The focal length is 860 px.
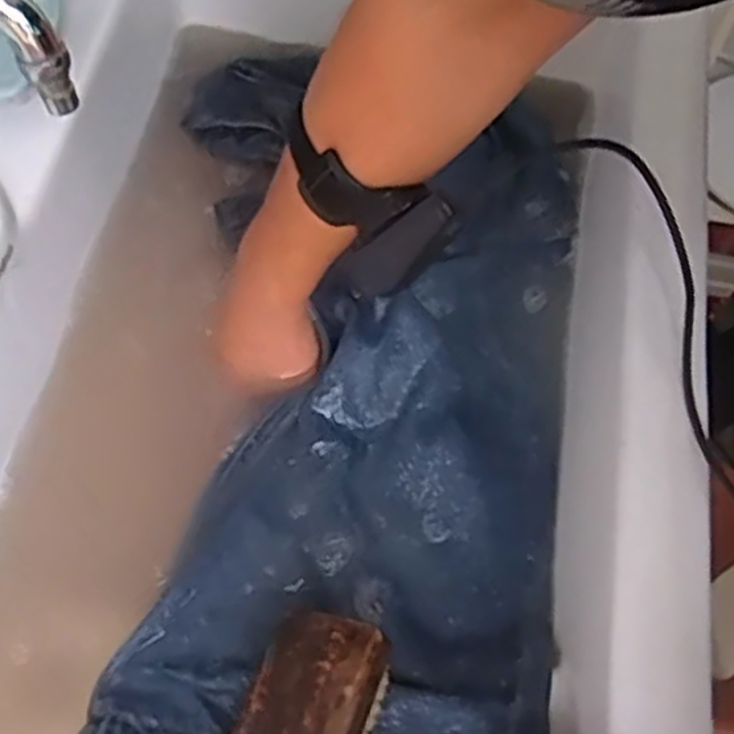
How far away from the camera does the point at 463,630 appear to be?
507mm

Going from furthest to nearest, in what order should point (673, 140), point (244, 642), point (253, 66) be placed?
1. point (253, 66)
2. point (673, 140)
3. point (244, 642)

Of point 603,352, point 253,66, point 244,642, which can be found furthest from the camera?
point 253,66

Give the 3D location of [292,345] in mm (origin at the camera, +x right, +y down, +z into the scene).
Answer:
(-50, -12, 578)

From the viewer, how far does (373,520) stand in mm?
546

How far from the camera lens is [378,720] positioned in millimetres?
444

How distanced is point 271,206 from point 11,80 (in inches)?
7.83

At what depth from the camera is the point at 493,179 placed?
66.5cm

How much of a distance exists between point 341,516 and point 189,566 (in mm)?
100

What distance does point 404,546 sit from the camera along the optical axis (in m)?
0.537

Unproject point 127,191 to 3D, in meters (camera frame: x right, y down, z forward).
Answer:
(-0.188, -0.134, 0.682)

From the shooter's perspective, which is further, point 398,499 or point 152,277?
point 152,277

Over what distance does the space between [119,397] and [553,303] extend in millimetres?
314

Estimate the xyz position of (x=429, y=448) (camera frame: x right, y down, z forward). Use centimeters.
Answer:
(3.9, 5.5, 55.2)

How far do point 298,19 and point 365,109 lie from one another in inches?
14.43

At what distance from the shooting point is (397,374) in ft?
1.899

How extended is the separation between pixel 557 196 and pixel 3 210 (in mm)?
400

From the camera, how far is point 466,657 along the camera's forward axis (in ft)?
1.630

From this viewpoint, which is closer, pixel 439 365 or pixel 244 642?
pixel 244 642

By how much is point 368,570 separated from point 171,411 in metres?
0.187

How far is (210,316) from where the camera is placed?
0.629 meters

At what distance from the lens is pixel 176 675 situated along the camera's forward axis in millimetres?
485

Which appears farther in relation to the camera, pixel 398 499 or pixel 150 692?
pixel 398 499
